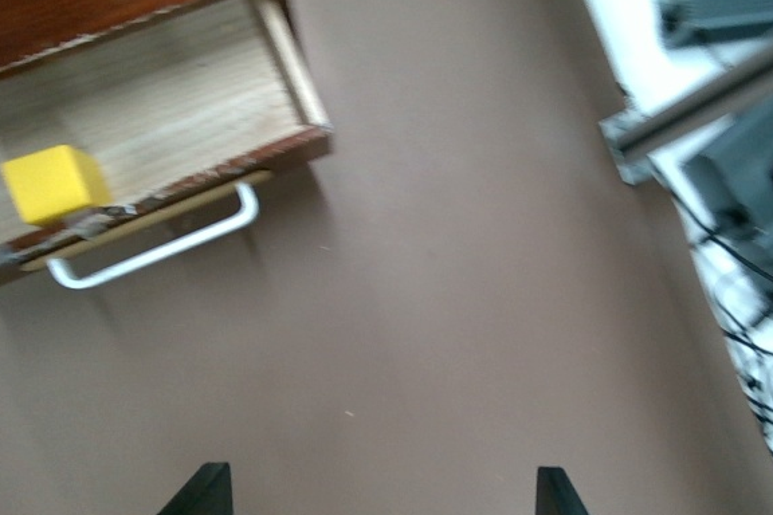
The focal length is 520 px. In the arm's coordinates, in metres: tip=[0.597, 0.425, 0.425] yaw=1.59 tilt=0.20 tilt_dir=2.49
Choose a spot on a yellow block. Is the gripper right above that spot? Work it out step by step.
Yellow block: at (54, 181)
Spot straight below the gripper: (363, 359)
Offset right in the image ≈ -0.239 m
Offset up in the image ≈ 0.156 m
Image right, in the arm's axes = (cos(yaw), sin(yaw)) = (cos(1.59), sin(1.59)) = (-0.019, 1.000)
Image up, in the arm's axes = (-sin(yaw), cos(yaw)) = (-1.000, -0.019)
Move = offset right × image right + offset up × image up = -0.239 × (-0.019, 1.000) + 0.156 × (-1.000, -0.019) = (-0.151, -0.242) m
Target = tip + move = (0.597, 0.425) + (-0.151, -0.242) = (0.446, 0.183) m
Distance to move = √((-0.151)² + (-0.242)²) = 0.285 m
Lined up (within 0.02 m)? 0.285 ≥ 0.02, so no
